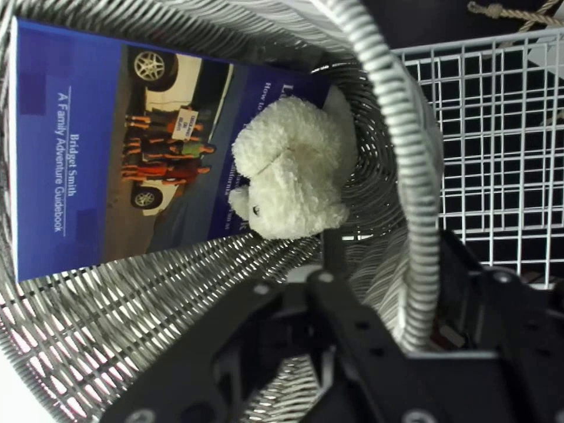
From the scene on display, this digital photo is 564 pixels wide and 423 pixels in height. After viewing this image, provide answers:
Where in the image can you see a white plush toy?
(292, 170)

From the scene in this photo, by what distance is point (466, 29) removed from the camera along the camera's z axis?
2.355 feet

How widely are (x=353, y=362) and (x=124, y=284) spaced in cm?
23.4

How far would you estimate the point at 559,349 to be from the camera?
8.6cm

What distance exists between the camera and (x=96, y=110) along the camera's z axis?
210 mm

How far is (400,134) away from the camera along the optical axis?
12.9 centimetres

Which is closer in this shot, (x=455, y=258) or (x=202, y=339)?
(x=202, y=339)

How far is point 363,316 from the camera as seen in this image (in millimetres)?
99

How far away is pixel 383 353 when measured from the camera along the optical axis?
3.42 inches

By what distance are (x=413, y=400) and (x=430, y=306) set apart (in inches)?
2.84

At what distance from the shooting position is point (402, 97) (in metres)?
0.126

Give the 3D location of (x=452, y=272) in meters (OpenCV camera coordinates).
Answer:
(0.058, 0.021, 0.143)

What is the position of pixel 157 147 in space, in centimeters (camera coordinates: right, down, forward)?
(-6.8, -3.5, 24.1)

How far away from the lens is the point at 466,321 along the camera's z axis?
13.4cm

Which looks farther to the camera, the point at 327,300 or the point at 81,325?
the point at 81,325

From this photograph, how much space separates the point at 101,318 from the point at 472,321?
0.724ft

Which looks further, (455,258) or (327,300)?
(455,258)

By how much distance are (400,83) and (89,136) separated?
0.155 meters

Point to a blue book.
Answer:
(66,147)
